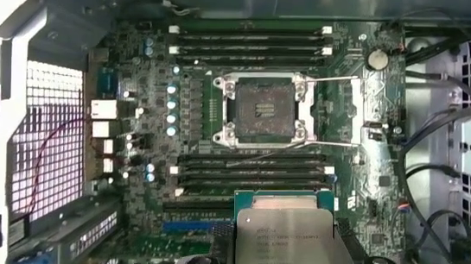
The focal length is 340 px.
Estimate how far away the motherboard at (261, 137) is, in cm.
34.0
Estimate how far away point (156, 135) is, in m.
0.342
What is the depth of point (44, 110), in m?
0.248
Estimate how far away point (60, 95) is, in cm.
26.7
